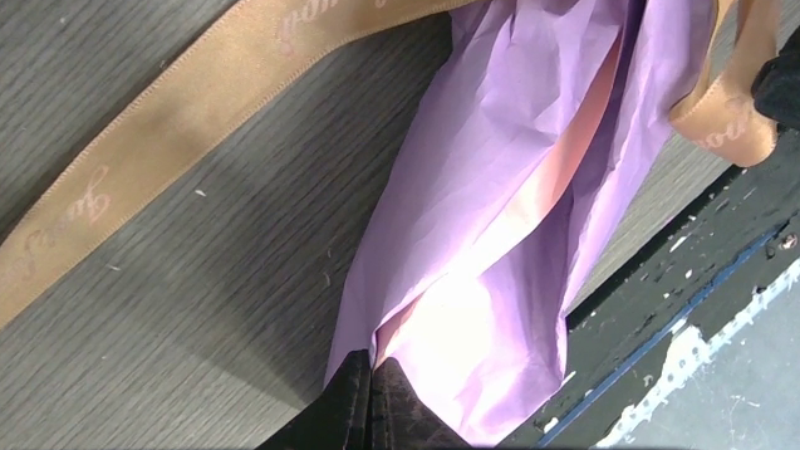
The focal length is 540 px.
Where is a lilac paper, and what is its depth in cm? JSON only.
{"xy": [531, 35], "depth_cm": 12.5}
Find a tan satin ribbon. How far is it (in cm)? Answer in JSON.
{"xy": [716, 117], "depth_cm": 14.3}
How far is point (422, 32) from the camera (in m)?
0.167
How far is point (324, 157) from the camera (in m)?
0.175
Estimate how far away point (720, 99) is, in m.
0.138
